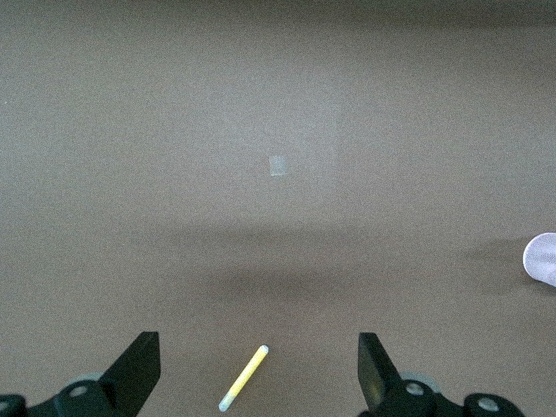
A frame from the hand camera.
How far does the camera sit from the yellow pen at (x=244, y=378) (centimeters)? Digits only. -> 55.0
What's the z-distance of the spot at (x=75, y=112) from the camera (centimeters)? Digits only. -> 50.9
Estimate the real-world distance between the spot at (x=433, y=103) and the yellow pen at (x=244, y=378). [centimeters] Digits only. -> 52.9
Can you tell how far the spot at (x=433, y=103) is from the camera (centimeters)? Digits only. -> 51.2
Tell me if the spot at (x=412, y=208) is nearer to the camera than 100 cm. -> yes
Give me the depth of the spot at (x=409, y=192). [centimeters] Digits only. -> 52.8
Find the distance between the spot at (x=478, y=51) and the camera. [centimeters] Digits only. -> 50.4
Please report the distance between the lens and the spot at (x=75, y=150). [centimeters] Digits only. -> 51.6
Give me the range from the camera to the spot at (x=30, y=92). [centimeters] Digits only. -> 50.6
